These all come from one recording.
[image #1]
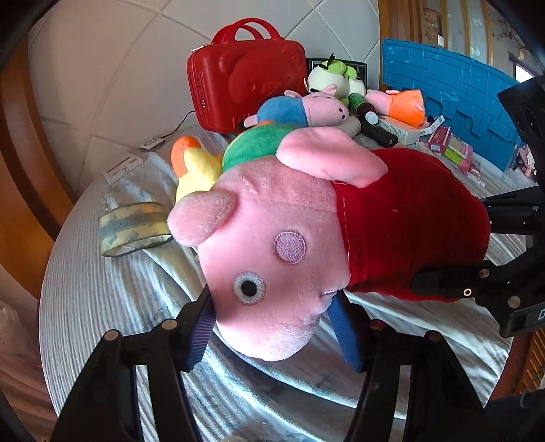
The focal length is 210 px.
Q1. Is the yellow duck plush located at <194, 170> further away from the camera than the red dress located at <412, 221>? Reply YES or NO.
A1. YES

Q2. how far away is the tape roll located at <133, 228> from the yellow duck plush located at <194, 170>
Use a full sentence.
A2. The 3D distance between the yellow duck plush located at <194, 170> and the tape roll located at <133, 228> comes to 102 millimetres.

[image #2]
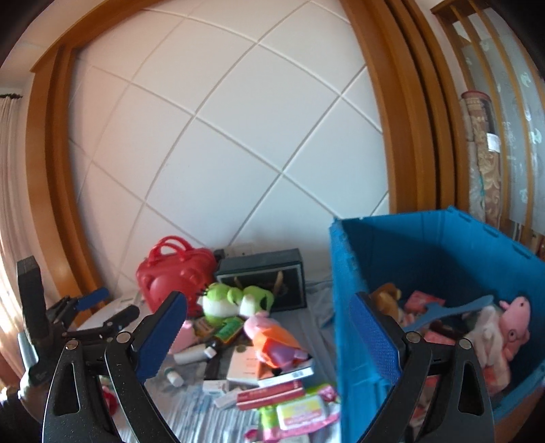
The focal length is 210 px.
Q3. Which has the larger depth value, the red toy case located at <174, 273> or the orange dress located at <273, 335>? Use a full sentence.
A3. Of the red toy case located at <174, 273> and the orange dress located at <273, 335>, the one farther from the camera is the red toy case.

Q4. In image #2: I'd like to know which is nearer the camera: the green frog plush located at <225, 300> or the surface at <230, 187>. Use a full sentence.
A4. In the comparison between the green frog plush located at <225, 300> and the surface at <230, 187>, the closer to the camera is the green frog plush located at <225, 300>.

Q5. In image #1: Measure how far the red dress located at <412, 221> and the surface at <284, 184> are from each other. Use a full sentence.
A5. As the crow flies, the red dress located at <412, 221> to the surface at <284, 184> is 69 millimetres.

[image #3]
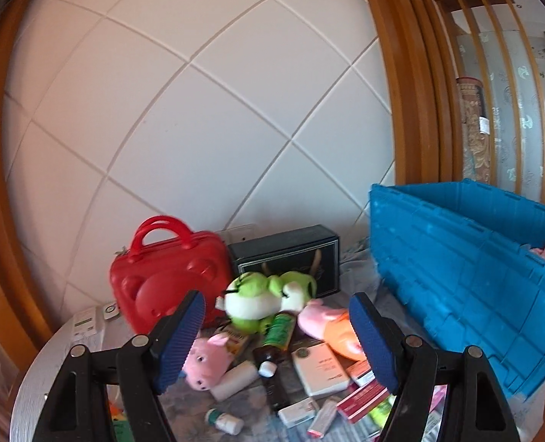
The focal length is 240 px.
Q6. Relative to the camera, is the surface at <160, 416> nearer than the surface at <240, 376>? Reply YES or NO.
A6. YES

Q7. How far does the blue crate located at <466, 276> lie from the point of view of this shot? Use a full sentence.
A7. From the viewpoint of this photo, the blue crate located at <466, 276> is 252 millimetres away.

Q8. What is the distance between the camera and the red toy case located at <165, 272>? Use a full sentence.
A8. The range from the camera to the red toy case located at <165, 272> is 451 millimetres.

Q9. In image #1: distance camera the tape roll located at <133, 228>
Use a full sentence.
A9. The depth of the tape roll located at <133, 228> is 199 millimetres.

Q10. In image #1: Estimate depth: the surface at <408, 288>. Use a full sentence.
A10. The surface at <408, 288> has a depth from the camera of 98 millimetres.

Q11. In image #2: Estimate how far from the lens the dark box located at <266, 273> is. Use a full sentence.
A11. The depth of the dark box located at <266, 273> is 626 millimetres.

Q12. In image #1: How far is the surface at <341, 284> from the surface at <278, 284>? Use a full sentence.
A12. Between the surface at <341, 284> and the surface at <278, 284>, the distance is 30 millimetres.

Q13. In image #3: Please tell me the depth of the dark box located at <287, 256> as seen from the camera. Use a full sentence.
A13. By my estimate, the dark box located at <287, 256> is 553 millimetres from the camera.

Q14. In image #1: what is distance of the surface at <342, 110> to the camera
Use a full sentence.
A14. By my estimate, the surface at <342, 110> is 316 millimetres from the camera.

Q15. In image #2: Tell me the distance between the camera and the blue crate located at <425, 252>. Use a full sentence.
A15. The z-distance from the camera to the blue crate located at <425, 252> is 513 millimetres.

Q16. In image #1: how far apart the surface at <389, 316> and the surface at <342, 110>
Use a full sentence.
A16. The vector from the surface at <389, 316> to the surface at <342, 110> has a length of 334 millimetres.

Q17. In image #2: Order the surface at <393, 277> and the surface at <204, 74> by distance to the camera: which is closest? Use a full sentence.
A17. For the surface at <393, 277> versus the surface at <204, 74>, closer to the camera is the surface at <393, 277>.

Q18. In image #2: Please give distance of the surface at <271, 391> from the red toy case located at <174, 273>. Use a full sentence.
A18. The surface at <271, 391> and the red toy case located at <174, 273> sit about 455 millimetres from each other.

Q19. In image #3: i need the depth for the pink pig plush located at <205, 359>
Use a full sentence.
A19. The pink pig plush located at <205, 359> lies at roughly 348 millimetres from the camera.

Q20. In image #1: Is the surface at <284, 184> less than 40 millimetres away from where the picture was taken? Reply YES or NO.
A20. NO

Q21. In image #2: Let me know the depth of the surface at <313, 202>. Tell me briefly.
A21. The surface at <313, 202> is at a depth of 817 millimetres.

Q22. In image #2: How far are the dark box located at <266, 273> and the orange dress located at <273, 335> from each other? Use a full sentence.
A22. distance from the dark box located at <266, 273> to the orange dress located at <273, 335> is roughly 234 millimetres

